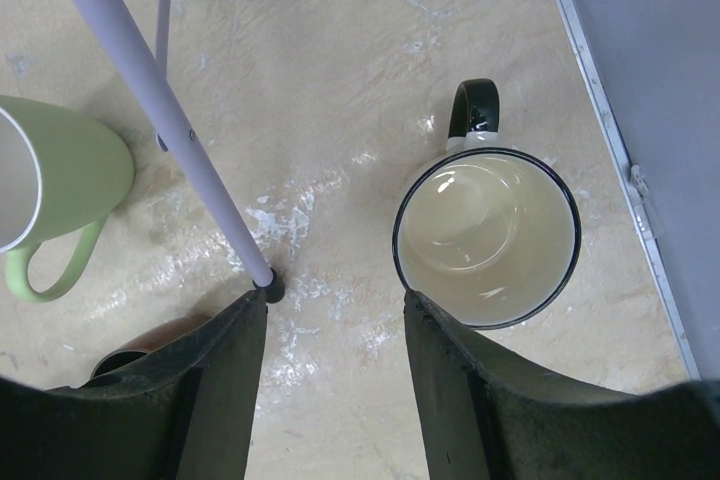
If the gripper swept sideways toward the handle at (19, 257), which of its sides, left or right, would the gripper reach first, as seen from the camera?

right

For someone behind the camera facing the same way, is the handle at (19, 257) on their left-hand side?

yes

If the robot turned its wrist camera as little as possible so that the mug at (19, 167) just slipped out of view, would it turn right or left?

right

